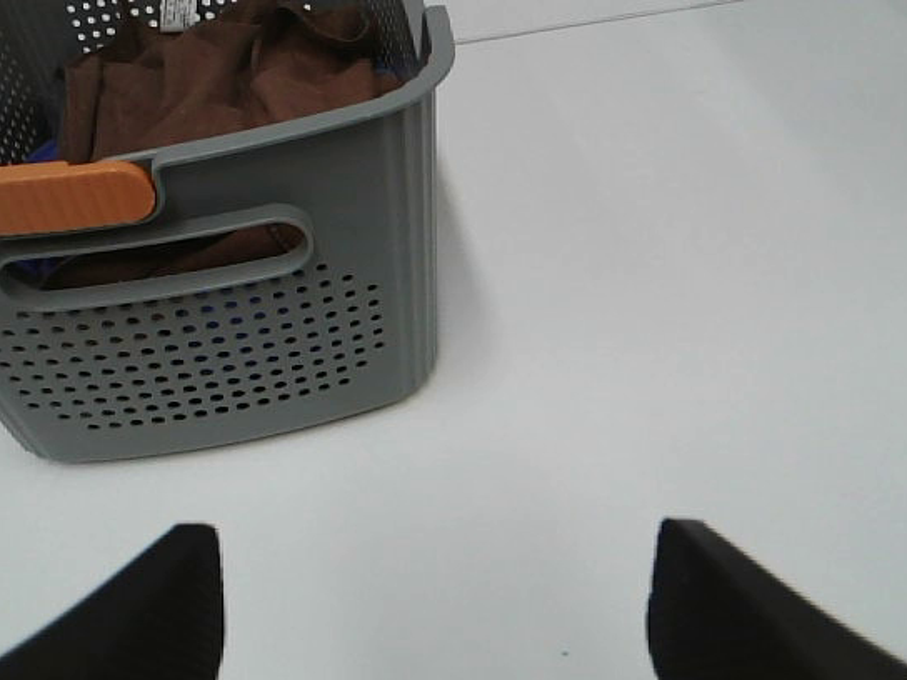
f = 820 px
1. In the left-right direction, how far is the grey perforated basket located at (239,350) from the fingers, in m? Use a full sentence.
The left/right displacement of the grey perforated basket located at (239,350) relative to the tool tip is 0.085m to the left.
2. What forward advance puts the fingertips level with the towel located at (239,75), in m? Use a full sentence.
The approach depth from the fingertips to the towel located at (239,75) is about 0.426m.
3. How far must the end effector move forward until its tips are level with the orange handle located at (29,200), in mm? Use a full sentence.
The fingertips would come level with the orange handle located at (29,200) after a forward move of 187mm.
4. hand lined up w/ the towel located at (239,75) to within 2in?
No
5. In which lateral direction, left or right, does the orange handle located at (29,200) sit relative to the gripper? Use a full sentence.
For alignment with the orange handle located at (29,200), the direction of travel is left.
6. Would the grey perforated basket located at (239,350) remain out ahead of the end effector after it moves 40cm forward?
No
